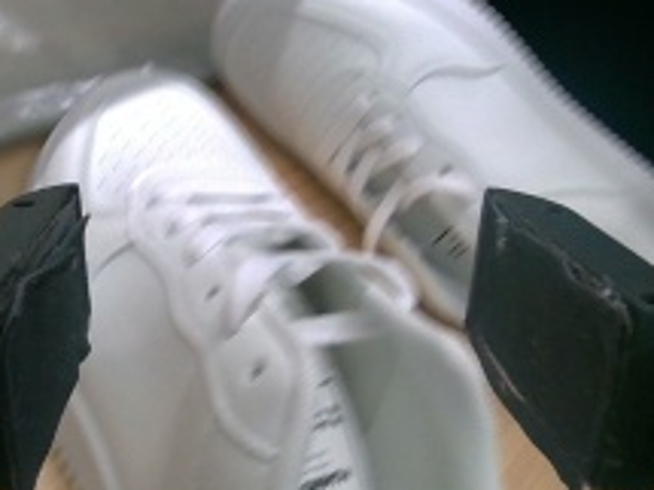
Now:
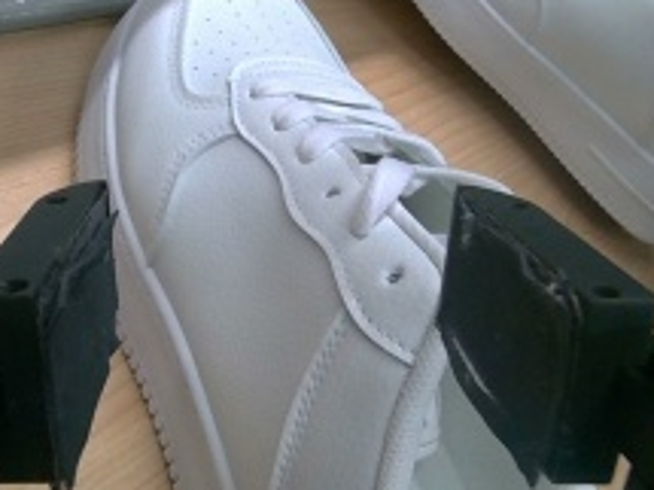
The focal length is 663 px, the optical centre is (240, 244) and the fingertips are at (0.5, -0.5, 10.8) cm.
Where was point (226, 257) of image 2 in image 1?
[125, 365]
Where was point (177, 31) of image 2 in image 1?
[86, 149]
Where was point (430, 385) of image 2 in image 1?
[293, 478]
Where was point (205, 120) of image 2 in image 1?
[106, 233]
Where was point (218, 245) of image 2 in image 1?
[118, 354]
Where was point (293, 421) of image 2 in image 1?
out of view
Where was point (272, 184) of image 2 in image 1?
[159, 292]
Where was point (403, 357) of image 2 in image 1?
[263, 453]
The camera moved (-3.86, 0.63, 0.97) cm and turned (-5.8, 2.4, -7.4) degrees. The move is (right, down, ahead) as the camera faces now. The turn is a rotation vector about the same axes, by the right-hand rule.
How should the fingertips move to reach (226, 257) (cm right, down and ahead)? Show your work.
In image 1: (125, 365)
Lens distortion: small
Without the rotation = (125, 365) rotated by (5.8, -2.4, 7.4) degrees = (87, 280)
Shift in x = 87 - 226 = -139 px
Pixels from centre = 87 - 240 = -153 px
Depth = (focal length * move right - pixels from centre * move ahead) / shift = (663 * (-3.86) - (-153) * 0.97) / (-139) = (-2559.18 - (-148.41)) / (-139) = -2410.77 / (-139) = 17.3 cm
Right of the camera = (x - centre x) * depth / focal length = (226 - 240) * 17.3 / 663 = -0.4 cm
Down from the camera = (y - centre y) * depth / focal length = (257 - 244) * 17.3 / 663 = 0.3 cm
From the fingertips = (right, down, depth) - fingertips = (-0.4, 0.3, 17.3) - (0.5, -0.5, 10.8) = (-0.9, 0.8, 6.5) cm
If I closed now, would that point be between the fingertips? no
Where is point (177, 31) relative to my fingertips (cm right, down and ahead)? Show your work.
In image 1: (86, 149)
Lens distortion: small
Without the rotation = (86, 149) rotated by (5.8, -2.4, 7.4) degrees = (71, 56)
Shift in x = 71 - 177 = -106 px
Pixels from centre = 71 - 240 = -169 px
Depth = (focal length * move right - pixels from centre * move ahead) / shift = (663 * (-3.86) - (-169) * 0.97) / (-106) = (-2559.18 - (-163.93)) / (-106) = -2395.25 / (-106) = 22.6 cm
Right of the camera = (x - centre x) * depth / focal length = (177 - 240) * 22.6 / 663 = -2.1 cm
Down from the camera = (y - centre y) * depth / focal length = (31 - 244) * 22.6 / 663 = -7.3 cm
From the fingertips = (right, down, depth) - fingertips = (-2.1, -7.3, 22.6) - (0.5, -0.5, 10.8) = (-2.6, -6.8, 11.8) cm
If I closed now, would that point be between the fingertips? no
